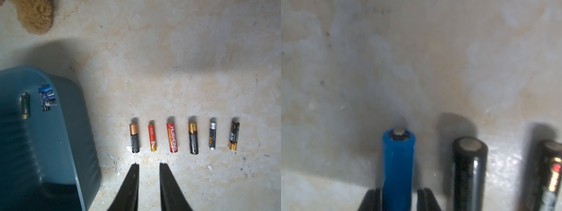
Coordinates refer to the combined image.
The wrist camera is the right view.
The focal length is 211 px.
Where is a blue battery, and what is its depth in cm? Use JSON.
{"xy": [398, 164], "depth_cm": 8.5}
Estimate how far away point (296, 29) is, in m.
0.089
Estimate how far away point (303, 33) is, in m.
0.089
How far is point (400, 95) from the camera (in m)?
0.090
